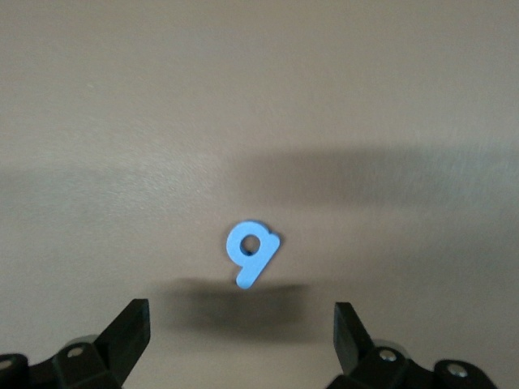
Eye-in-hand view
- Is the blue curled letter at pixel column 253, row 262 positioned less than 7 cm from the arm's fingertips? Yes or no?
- Yes.
